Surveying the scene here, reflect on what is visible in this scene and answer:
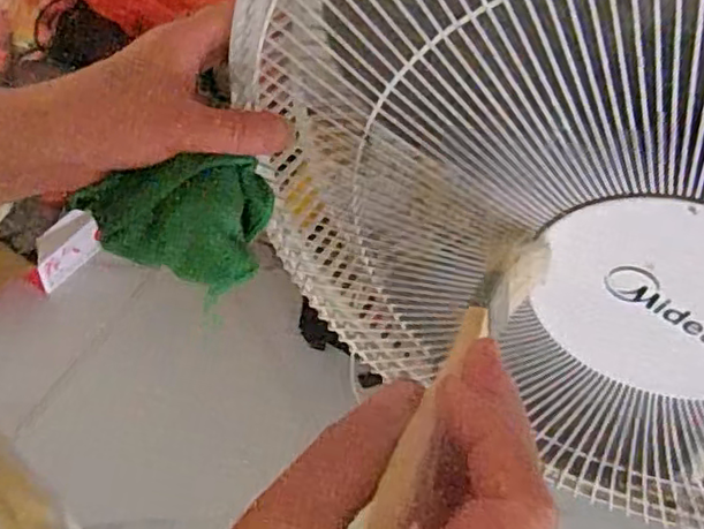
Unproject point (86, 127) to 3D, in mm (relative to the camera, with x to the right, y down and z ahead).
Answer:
(-122, -63, 325)

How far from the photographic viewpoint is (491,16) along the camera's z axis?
264mm

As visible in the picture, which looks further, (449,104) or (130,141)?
(130,141)

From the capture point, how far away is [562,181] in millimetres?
295

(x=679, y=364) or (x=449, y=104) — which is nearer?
(x=449, y=104)

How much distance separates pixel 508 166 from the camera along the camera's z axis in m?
0.302

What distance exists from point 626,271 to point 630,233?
2.0 centimetres

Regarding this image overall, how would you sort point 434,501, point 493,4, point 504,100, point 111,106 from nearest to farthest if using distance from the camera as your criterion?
point 434,501, point 493,4, point 504,100, point 111,106

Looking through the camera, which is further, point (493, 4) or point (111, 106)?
point (111, 106)

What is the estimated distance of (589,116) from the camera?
10.92 inches

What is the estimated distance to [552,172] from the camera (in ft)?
0.968

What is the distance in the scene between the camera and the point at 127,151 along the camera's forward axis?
33.2 cm

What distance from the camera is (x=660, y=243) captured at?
0.289m

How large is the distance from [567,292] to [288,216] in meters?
0.196

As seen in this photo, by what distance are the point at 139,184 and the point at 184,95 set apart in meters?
0.049

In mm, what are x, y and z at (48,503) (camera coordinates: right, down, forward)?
(-172, 135, 414)

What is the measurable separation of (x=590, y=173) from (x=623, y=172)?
0.040 feet

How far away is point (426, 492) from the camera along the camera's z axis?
0.647 ft

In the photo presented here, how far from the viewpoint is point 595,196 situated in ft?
0.955

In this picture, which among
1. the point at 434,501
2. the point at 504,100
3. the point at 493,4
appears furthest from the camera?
the point at 504,100

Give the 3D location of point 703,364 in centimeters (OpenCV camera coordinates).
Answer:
(14.6, 4.1, 32.3)

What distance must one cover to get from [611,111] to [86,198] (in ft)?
0.774

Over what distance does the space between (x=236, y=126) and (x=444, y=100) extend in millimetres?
104
